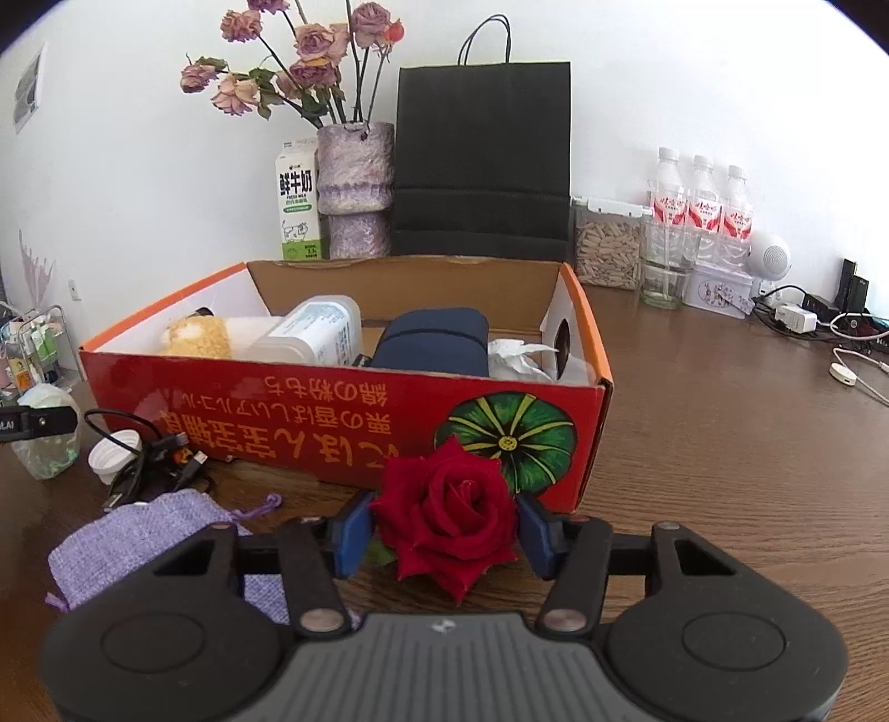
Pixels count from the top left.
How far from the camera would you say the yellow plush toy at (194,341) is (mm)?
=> 255 mm
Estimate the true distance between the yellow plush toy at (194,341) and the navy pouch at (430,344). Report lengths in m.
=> 0.173 m
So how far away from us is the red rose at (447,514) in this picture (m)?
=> 0.123 m
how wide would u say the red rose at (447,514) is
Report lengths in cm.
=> 4.3 cm
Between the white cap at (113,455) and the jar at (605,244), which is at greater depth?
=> the jar
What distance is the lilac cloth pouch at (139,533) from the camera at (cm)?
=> 12.3 cm
